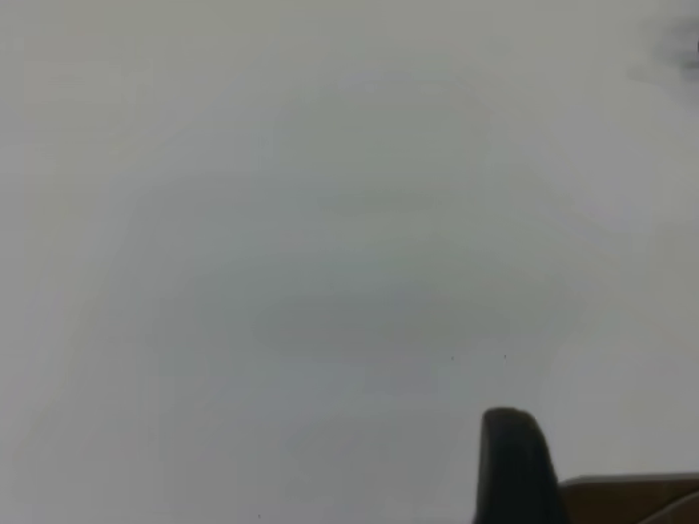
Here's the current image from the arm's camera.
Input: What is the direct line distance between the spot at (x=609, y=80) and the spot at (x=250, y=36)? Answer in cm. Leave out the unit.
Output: 25.7
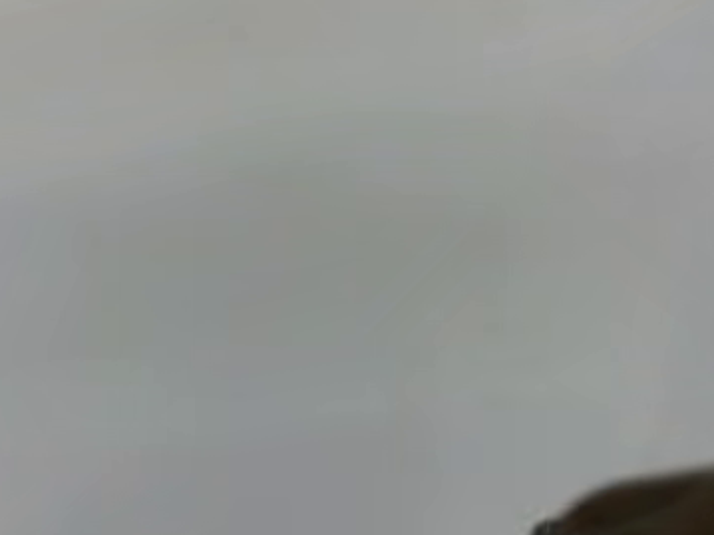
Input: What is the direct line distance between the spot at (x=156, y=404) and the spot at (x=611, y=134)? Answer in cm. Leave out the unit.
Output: 21.0
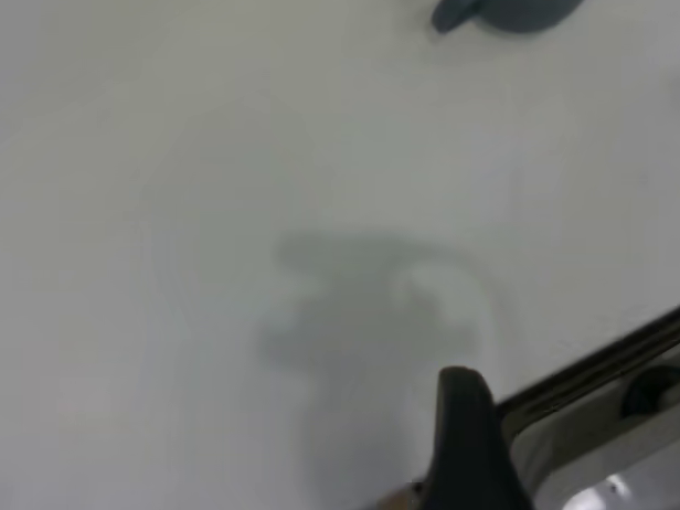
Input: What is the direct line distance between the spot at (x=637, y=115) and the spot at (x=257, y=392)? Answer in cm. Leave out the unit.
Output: 36.3
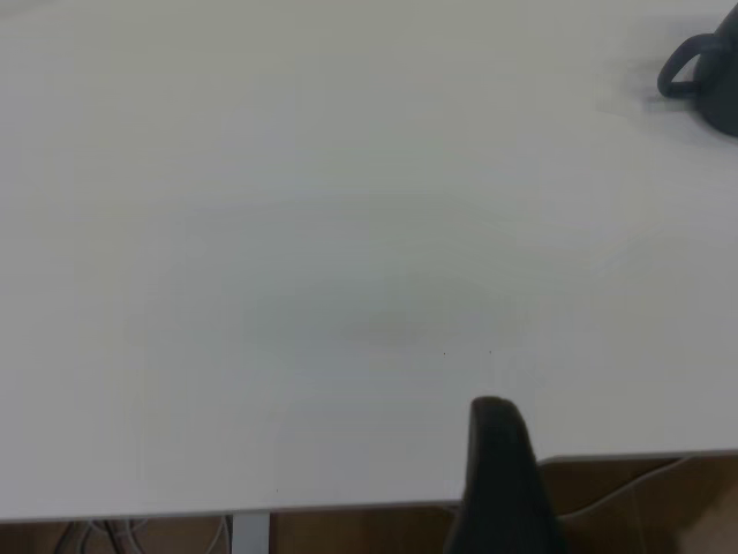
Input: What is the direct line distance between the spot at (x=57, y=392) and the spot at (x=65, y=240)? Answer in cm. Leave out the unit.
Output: 11.8
